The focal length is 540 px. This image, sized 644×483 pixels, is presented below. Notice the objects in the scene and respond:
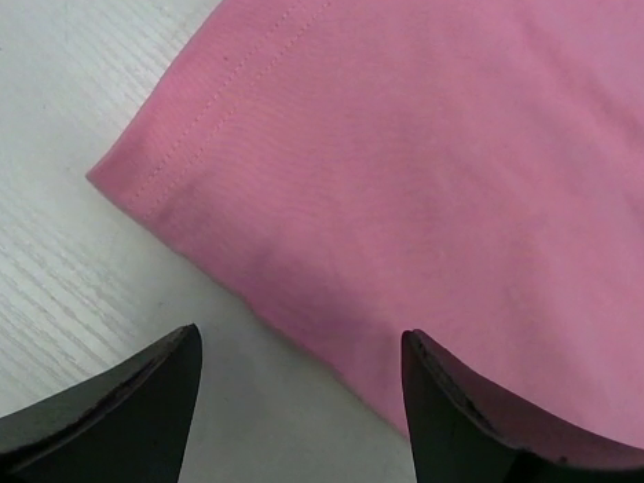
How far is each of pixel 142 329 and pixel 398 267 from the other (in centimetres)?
7.9

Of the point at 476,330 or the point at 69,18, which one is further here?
the point at 476,330

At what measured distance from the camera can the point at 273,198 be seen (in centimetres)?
16.2

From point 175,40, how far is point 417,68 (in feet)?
0.236

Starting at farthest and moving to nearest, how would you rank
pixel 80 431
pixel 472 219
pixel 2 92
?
pixel 472 219
pixel 2 92
pixel 80 431

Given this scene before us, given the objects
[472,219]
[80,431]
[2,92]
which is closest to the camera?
[80,431]

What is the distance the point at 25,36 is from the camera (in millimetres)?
149

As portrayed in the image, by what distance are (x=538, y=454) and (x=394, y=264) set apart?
4.30 inches

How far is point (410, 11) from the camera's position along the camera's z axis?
0.549 ft

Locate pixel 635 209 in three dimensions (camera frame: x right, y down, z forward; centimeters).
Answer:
(10.6, -1.1, 18.3)

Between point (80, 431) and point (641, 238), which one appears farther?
point (641, 238)

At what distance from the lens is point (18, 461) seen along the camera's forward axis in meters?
0.059

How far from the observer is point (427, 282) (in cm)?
17.1

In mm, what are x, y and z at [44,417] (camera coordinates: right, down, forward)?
(-43, 27, 81)

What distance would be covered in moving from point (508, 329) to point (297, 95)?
0.328ft

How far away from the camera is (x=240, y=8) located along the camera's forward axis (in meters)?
0.159

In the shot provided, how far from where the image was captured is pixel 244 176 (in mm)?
160

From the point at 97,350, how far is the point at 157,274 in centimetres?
2.8

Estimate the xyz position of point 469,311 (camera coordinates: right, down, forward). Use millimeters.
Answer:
(48, 23, 173)

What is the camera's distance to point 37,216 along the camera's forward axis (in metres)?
0.150

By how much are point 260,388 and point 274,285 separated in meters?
0.032

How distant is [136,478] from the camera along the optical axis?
0.096m
